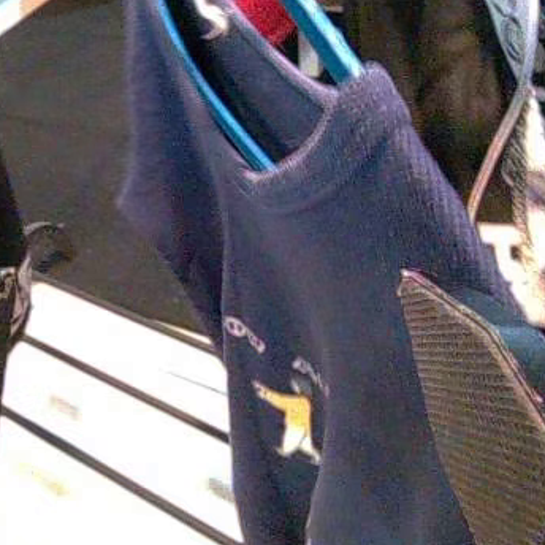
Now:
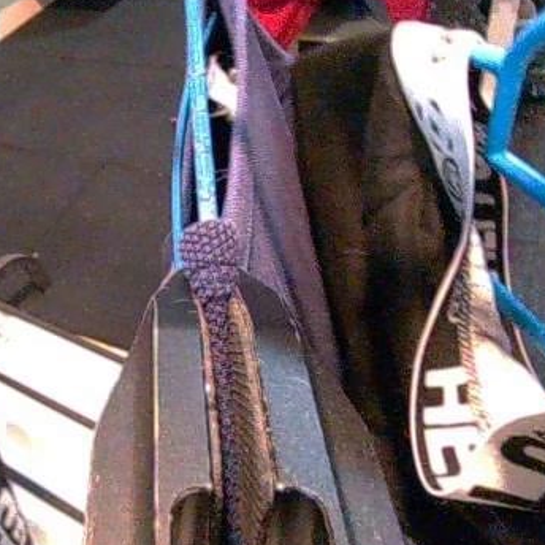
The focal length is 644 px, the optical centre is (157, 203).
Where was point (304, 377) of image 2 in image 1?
moved
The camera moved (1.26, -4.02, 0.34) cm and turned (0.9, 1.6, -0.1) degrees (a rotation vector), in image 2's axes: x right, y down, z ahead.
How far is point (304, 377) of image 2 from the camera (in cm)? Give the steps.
Same point in image 1: it moved, so can't triangulate
Depth: about 7.6 cm
